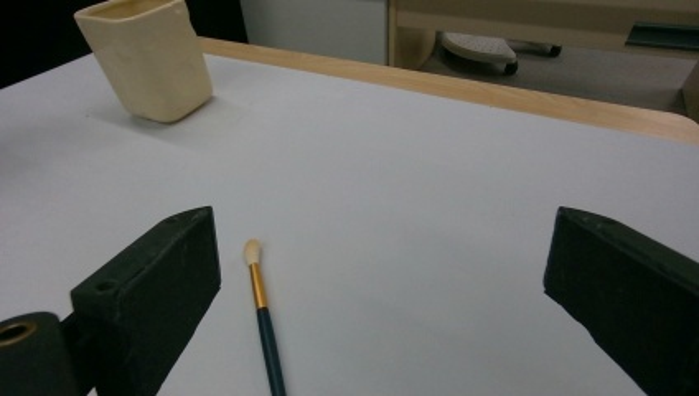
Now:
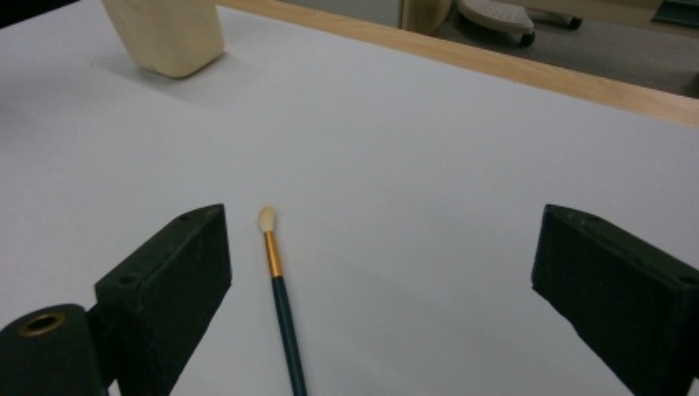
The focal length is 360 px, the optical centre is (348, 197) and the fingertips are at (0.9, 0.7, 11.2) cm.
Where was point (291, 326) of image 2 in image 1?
[276, 356]
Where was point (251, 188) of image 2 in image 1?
[237, 223]
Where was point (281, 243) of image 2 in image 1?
[266, 275]
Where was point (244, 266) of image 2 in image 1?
[228, 300]
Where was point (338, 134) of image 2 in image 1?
[324, 167]
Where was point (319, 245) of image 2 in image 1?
[304, 274]
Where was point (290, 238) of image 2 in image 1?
[277, 270]
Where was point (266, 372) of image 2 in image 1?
out of view
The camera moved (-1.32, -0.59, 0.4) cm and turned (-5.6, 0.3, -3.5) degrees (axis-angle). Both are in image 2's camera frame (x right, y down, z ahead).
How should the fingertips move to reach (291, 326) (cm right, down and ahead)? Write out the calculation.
Same point in image 1: (276, 356)
Lens distortion: small
Without the rotation = (276, 356) rotated by (5.6, -0.3, 3.5) degrees = (269, 311)
Disparity in x = 269 - 291 = -22 px
Pixels from centre = 269 - 348 = -79 px
Depth = (focal length · move right - pixels from centre · move ahead) / disparity = (360 · (-1.32) - (-79) · 0.4) / (-22) = (-475.2 - (-31.6)) / (-22) = -443.6 / (-22) = 20.2 cm
Right of the camera = (x - centre x) · depth / focal length = (291 - 348) · 20.2 / 360 = -3.2 cm
Down from the camera = (y - centre y) · depth / focal length = (326 - 197) · 20.2 / 360 = 7.2 cm
From the fingertips = (right, down, depth) - fingertips = (-3.2, 7.2, 20.2) - (0.9, 0.7, 11.2) = (-4.1, 6.5, 9.0) cm
Is that point where the fingertips would close? no
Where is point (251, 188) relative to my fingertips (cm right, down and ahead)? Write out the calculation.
Same point in image 1: (237, 223)
Lens distortion: small
Without the rotation = (237, 223) rotated by (5.6, -0.3, 3.5) degrees = (235, 181)
Disparity in x = 235 - 251 = -16 px
Pixels from centre = 235 - 348 = -113 px
Depth = (focal length · move right - pixels from centre · move ahead) / disparity = (360 · (-1.32) - (-113) · 0.4) / (-16) = (-475.2 - (-45.2)) / (-16) = -430 / (-16) = 26.9 cm
Right of the camera = (x - centre x) · depth / focal length = (251 - 348) · 26.9 / 360 = -7.2 cm
Down from the camera = (y - centre y) · depth / focal length = (188 - 197) · 26.9 / 360 = -0.7 cm
From the fingertips = (right, down, depth) - fingertips = (-7.2, -0.7, 26.9) - (0.9, 0.7, 11.2) = (-8.1, -1.4, 15.7) cm
Is that point where the fingertips would close? no
